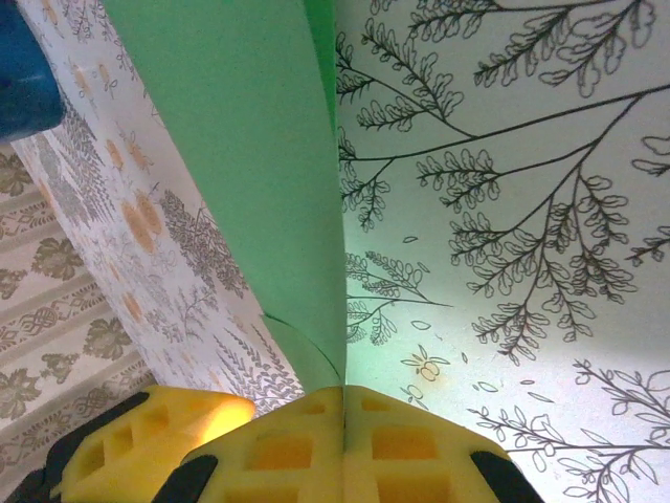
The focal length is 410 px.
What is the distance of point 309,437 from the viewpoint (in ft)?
0.230

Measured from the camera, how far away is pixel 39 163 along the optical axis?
1.481ft

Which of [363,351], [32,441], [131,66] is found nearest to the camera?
[363,351]

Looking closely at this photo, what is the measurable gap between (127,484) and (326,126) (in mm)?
132

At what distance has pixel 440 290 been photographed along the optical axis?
4.13 inches

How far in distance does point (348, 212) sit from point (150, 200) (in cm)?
16.5

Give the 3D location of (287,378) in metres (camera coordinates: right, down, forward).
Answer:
(-0.026, 0.066, 0.211)

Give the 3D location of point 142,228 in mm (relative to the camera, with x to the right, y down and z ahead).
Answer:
(-131, -15, 274)

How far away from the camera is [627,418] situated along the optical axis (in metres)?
0.084

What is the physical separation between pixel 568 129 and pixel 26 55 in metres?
0.300

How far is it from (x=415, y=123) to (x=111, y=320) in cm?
67.2

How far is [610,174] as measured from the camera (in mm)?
66

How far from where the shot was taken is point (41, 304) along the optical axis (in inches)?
23.21

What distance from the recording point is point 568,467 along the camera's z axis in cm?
10.1

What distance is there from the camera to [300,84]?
96mm

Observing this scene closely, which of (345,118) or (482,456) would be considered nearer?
(482,456)

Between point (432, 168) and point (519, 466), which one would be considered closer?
point (432, 168)

